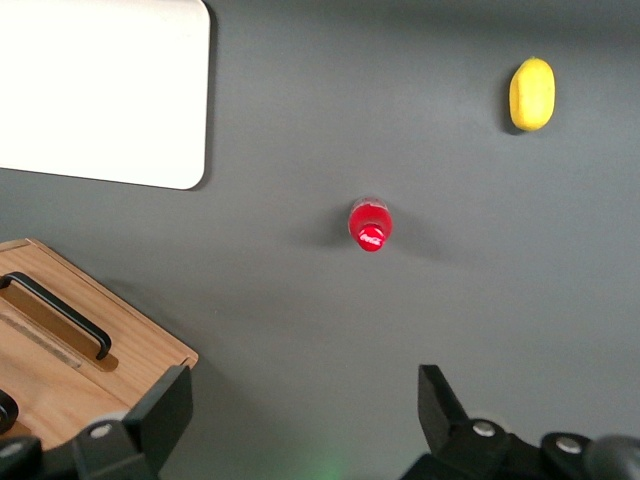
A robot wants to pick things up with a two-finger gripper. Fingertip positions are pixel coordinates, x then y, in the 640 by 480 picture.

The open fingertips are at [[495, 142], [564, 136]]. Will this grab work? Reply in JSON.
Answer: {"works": false, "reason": "slips"}

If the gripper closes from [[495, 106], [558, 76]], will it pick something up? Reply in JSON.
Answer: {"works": true}

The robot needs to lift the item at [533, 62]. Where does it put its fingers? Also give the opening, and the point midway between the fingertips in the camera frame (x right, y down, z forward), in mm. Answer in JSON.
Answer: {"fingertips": [[494, 88], [560, 104]], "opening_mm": 88, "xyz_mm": [265, -188, 499]}

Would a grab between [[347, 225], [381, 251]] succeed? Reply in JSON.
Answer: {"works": true}

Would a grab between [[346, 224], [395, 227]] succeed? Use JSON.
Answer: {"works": true}

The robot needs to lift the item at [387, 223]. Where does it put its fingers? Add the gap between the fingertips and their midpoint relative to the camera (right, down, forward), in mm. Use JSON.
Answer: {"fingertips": [[345, 232], [394, 220]], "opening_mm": 53, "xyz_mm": [48, -15, 409]}

